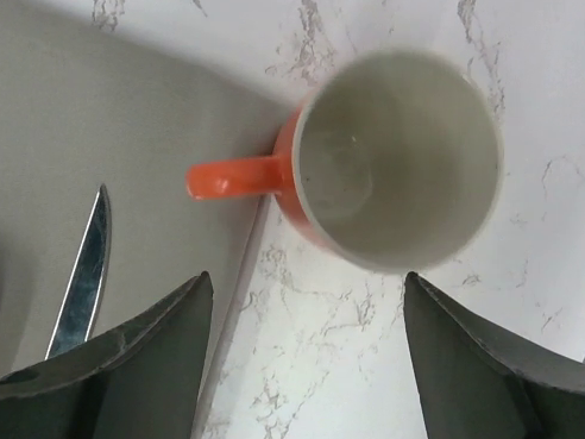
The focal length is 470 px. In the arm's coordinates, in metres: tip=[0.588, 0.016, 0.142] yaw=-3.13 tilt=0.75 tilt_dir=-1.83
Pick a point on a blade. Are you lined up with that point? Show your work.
Blade: at (83, 293)
Where the gripper would land if it went straight down: (258, 227)
Gap right in the image ≈ -0.094 m
Gap up in the image ≈ -0.030 m
Image right, in the arm's axes = (cos(yaw), sin(yaw)) = (cos(-3.13), sin(-3.13)) = (-1.000, -0.012)
Image up, in the arm's axes = (-sin(yaw), cos(yaw)) = (0.012, -1.000)
Move = gap right × image right + gap up × image up = -0.094 × (-1.000, -0.012) + (-0.030) × (0.012, -1.000) = (0.094, 0.031) m
Target = tip + move = (0.588, 0.016) + (0.094, 0.031) = (0.682, 0.047) m
Distance to move = √(0.094² + 0.031²) = 0.099 m
Lined up (within 0.02 m)? 0.099 ≥ 0.02, so no
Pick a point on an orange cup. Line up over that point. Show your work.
Orange cup: at (382, 170)
Where the gripper would land if it went straight down: (258, 227)
Gap right in the image ≈ 0.069 m
Gap up in the image ≈ 0.031 m
Image right, in the arm's axes = (cos(yaw), sin(yaw)) = (cos(-3.13), sin(-3.13)) = (-1.000, -0.012)
Image up, in the arm's axes = (-sin(yaw), cos(yaw)) = (0.012, -1.000)
Move = gap right × image right + gap up × image up = 0.069 × (-1.000, -0.012) + 0.031 × (0.012, -1.000) = (-0.069, -0.032) m
Target = tip + move = (0.588, 0.016) + (-0.069, -0.032) = (0.519, -0.016) m
Distance to move = √((-0.069)² + (-0.032)²) = 0.076 m
Lined up before the move (within 0.02 m)? 0.076 ≥ 0.02, so no
